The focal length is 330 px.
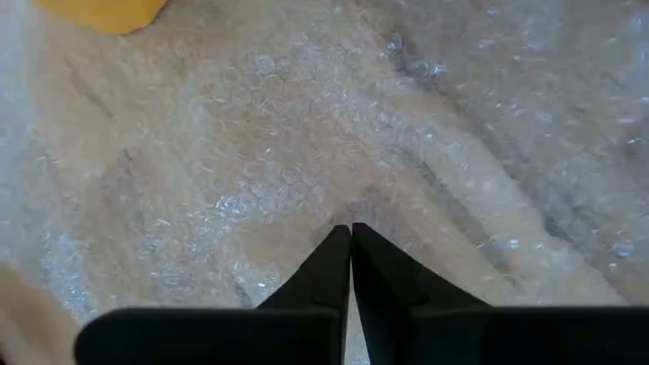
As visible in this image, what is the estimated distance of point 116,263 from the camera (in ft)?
0.579

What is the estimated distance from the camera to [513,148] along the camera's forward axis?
149mm

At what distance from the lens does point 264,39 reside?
0.556 ft

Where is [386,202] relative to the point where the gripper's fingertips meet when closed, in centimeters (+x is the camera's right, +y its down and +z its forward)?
(2.0, -1.0, 4.8)

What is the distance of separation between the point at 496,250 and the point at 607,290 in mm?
48

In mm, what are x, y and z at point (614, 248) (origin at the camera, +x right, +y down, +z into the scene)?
(126, 28, 142)

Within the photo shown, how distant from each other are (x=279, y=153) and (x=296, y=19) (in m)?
0.069

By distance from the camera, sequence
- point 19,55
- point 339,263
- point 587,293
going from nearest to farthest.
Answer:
point 339,263 < point 587,293 < point 19,55

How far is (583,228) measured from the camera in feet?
0.471

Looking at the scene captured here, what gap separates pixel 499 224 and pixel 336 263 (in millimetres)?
107

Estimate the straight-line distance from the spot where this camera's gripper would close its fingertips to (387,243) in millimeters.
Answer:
24

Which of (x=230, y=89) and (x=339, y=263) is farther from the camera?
(x=230, y=89)

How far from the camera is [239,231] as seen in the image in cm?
16.8

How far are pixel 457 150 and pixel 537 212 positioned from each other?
0.146ft

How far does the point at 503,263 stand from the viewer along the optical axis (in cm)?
14.8

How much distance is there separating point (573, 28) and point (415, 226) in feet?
0.375

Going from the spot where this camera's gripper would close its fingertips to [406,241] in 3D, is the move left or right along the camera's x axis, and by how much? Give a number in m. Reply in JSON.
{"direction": "right", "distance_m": 0.028}

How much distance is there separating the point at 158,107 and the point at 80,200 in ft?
0.224

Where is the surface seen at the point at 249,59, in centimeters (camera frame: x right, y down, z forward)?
(-3.8, -6.5, 17.0)

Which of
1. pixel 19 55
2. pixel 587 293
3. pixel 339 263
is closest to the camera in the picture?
pixel 339 263

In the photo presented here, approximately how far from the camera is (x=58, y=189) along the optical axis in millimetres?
184

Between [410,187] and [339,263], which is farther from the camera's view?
[410,187]

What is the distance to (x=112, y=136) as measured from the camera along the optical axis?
18.1cm

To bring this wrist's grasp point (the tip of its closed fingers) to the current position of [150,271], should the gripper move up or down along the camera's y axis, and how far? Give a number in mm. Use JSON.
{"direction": "down", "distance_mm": 28}

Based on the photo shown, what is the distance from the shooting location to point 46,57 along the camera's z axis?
0.189 m

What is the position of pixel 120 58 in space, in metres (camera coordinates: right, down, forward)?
(-0.114, -0.070, 0.182)
